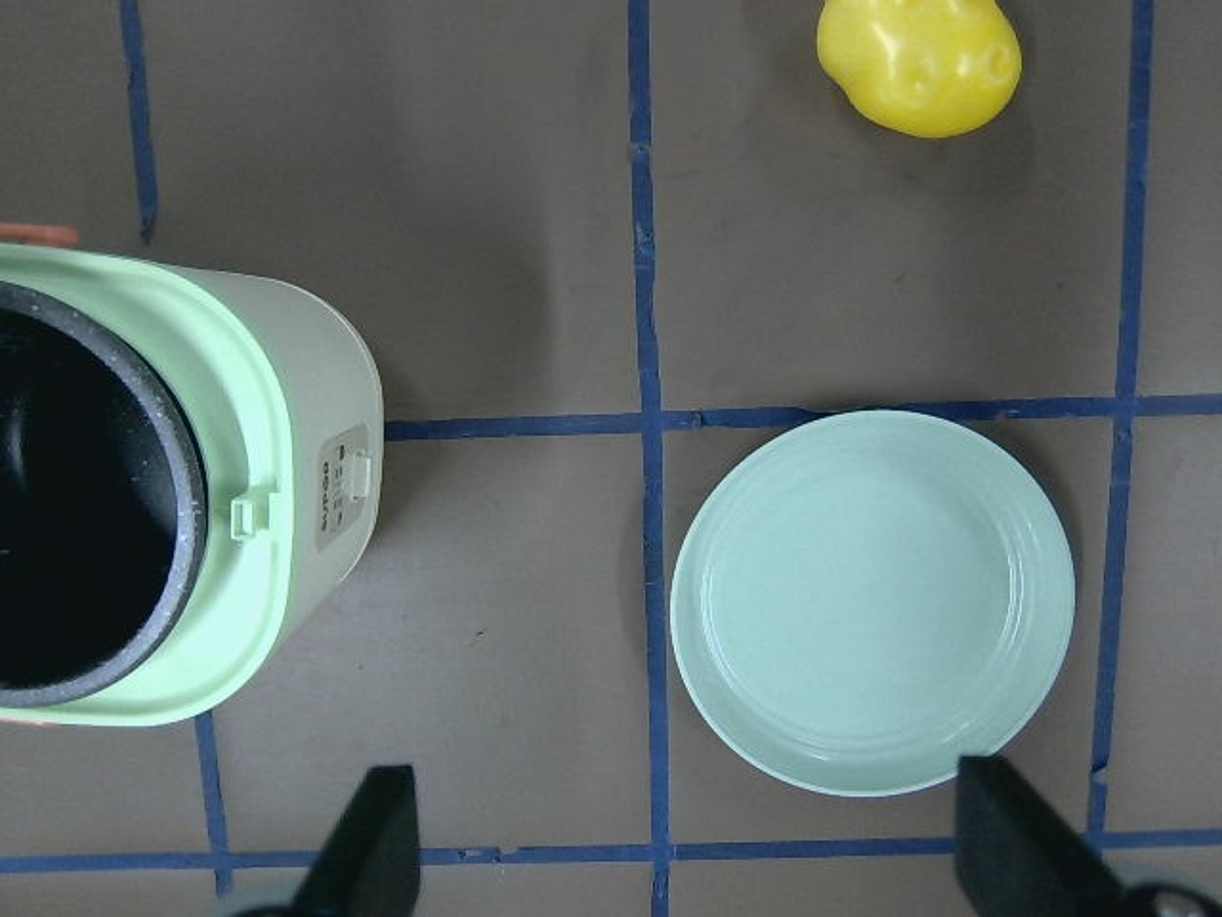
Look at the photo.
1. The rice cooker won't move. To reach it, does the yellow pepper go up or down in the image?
down
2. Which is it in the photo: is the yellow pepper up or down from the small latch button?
up
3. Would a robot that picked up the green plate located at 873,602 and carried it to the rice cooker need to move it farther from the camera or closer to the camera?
closer
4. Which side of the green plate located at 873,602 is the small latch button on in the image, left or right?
left
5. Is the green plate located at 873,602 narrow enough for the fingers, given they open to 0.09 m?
no
